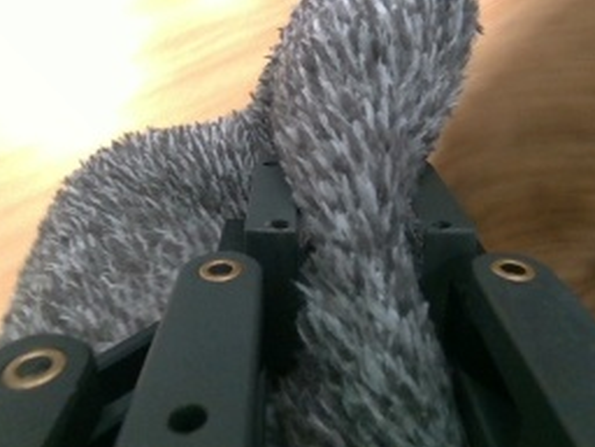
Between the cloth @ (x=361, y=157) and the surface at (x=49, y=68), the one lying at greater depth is the surface at (x=49, y=68).
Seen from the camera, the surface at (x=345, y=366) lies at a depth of 7 cm.
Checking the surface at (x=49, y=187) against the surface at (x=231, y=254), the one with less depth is the surface at (x=231, y=254).
